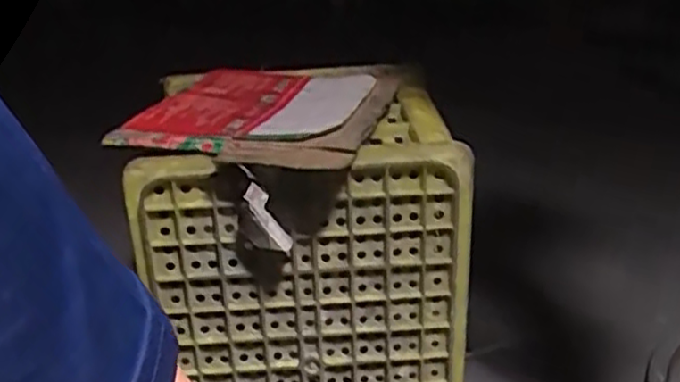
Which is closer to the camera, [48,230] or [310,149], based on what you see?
[48,230]

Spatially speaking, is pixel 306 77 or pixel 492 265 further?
pixel 492 265

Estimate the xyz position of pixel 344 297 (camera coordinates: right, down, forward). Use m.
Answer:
(0.005, 0.113, 0.753)

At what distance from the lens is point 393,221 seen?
0.718 metres

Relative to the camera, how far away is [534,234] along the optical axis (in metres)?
1.247

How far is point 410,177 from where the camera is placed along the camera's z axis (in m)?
0.696

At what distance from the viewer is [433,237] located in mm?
727

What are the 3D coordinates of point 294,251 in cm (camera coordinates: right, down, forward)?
(-4.6, 6.1, 71.6)

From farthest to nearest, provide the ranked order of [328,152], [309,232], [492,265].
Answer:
[492,265], [309,232], [328,152]

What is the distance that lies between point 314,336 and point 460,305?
0.163 metres

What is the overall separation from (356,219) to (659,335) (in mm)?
696

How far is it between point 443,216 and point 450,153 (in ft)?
0.230

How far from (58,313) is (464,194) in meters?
0.542

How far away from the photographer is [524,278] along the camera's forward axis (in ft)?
4.242

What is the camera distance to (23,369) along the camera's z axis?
0.203 m

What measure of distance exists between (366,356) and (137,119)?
357mm

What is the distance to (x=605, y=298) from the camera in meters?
1.213

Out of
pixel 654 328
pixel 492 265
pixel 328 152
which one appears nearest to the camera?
pixel 328 152

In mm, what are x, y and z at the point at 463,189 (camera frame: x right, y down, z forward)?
(123, -1, 706)

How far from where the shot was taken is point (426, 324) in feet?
2.549

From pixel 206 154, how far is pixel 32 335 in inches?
18.33

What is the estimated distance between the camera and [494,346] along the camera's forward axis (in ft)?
4.045

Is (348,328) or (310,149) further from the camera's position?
(348,328)
